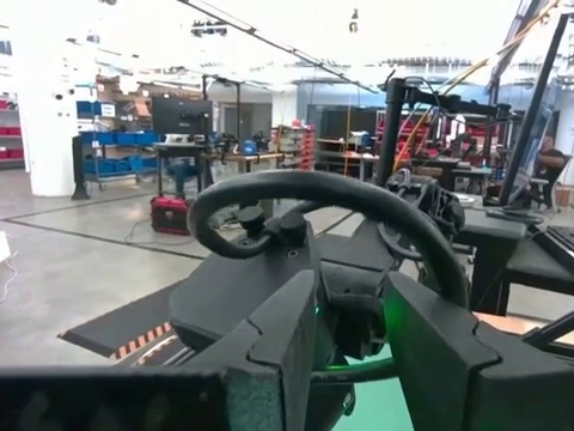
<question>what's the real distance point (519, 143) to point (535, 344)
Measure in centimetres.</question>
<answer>around 47.8 centimetres</answer>
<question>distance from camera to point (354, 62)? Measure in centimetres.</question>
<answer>around 559.6 centimetres</answer>
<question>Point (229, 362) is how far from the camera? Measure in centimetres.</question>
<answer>around 5.9 centimetres</answer>
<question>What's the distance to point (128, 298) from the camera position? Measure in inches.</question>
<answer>around 116.3 inches</answer>
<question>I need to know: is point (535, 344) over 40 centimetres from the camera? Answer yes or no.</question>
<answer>yes</answer>
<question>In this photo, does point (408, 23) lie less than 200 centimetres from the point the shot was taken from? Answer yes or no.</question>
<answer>no</answer>
